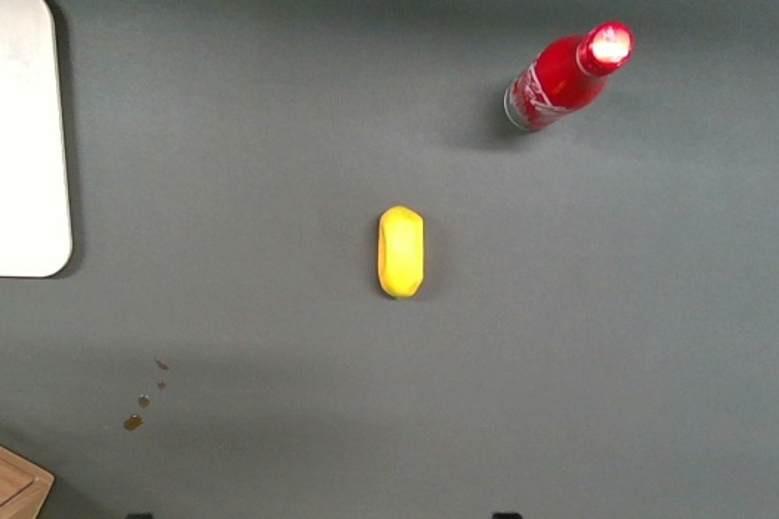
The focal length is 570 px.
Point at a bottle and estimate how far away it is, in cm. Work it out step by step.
Pixel: (571, 70)
Edges: (544, 49), (593, 98)
Span in the image = sqrt((593 - 544)^2 + (98 - 49)^2) = 69 px
True span: about 5.0 cm
Distance = focal length * true span / span in the image = 570 * 5.0 / 69 = 41.3 cm
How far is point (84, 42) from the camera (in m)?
0.522
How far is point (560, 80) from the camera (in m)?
0.392
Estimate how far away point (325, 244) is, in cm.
55.2
